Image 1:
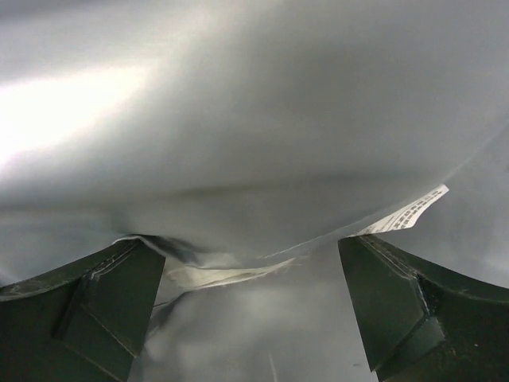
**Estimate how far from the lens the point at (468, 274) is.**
About 16.3 centimetres

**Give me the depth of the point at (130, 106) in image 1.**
About 10.5 centimetres

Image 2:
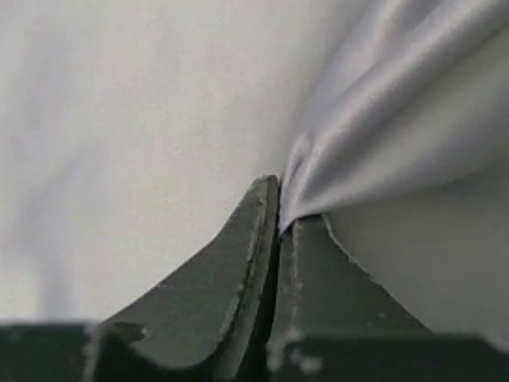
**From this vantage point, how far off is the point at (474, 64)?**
About 16.2 centimetres

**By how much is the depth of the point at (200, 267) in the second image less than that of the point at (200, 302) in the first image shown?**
6.4 centimetres

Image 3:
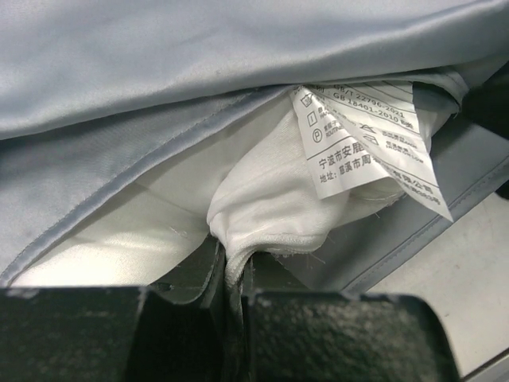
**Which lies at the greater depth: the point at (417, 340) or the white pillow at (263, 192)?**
The white pillow at (263, 192)

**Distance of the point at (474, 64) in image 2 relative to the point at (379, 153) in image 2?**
About 3.4 centimetres

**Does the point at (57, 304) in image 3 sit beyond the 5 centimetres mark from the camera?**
No

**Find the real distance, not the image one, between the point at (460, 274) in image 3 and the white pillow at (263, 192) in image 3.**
About 36.0 centimetres

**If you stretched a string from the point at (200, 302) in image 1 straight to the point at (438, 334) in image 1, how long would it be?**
About 11.8 centimetres

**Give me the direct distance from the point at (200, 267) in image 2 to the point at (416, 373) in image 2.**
About 6.8 centimetres

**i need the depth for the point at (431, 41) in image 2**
About 15.7 centimetres

